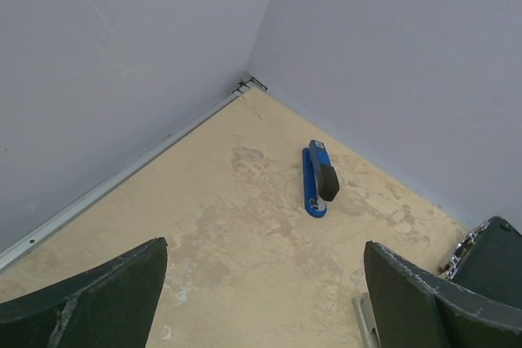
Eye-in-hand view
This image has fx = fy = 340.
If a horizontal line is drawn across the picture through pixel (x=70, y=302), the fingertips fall above it.
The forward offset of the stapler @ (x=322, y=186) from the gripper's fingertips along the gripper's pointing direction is 27.2cm.
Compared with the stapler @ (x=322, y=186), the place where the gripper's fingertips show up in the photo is lower.
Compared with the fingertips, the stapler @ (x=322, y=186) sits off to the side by 6.8cm to the right.
